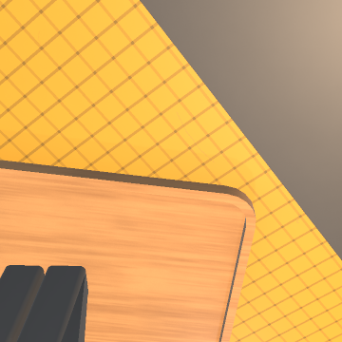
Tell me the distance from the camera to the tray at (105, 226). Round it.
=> Roughly 37 cm.
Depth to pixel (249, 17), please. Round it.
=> Roughly 30 cm.
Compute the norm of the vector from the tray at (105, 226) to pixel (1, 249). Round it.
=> Roughly 9 cm.
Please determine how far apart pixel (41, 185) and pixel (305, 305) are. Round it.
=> Roughly 23 cm.
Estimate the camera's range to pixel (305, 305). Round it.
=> Roughly 41 cm.
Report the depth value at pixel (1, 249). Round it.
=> Roughly 39 cm.
